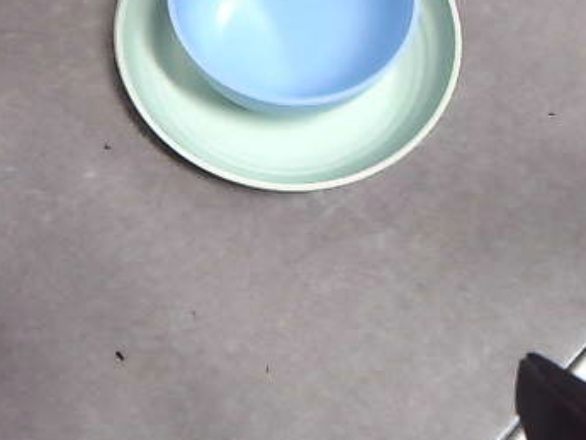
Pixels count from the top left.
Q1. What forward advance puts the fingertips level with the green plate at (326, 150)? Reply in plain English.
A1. Around 0.326 meters to go.

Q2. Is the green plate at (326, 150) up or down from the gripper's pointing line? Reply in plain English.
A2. Move down.

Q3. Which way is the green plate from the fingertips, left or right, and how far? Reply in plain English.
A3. Just about 0.052 meters right.

